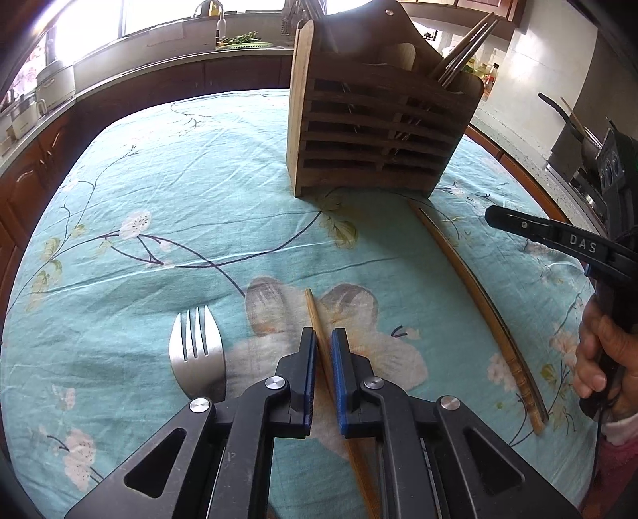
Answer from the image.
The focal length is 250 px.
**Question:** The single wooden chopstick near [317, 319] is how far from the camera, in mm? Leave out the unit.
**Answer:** 135

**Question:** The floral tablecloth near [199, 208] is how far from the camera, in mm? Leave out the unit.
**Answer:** 169

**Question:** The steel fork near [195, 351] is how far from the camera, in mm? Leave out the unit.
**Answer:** 102

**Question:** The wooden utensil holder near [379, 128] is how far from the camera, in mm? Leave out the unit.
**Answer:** 157

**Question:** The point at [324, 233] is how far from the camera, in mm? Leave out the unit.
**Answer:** 174

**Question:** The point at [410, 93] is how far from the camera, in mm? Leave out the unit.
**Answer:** 132

